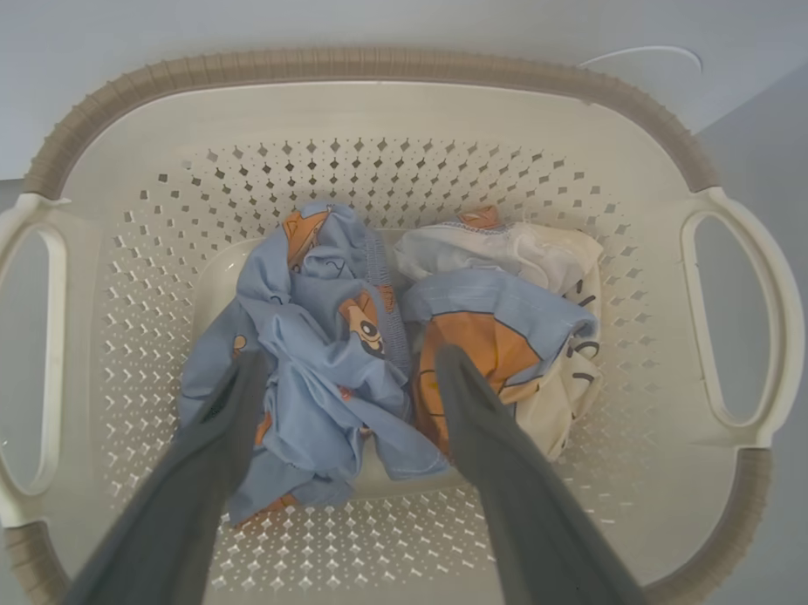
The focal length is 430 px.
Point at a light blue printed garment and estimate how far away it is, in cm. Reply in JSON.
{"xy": [327, 311], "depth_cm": 20.0}
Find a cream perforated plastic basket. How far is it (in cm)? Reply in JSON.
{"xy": [413, 135], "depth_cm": 21.5}
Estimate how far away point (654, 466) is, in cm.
19.7
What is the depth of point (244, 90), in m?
0.17
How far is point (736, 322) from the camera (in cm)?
32.1
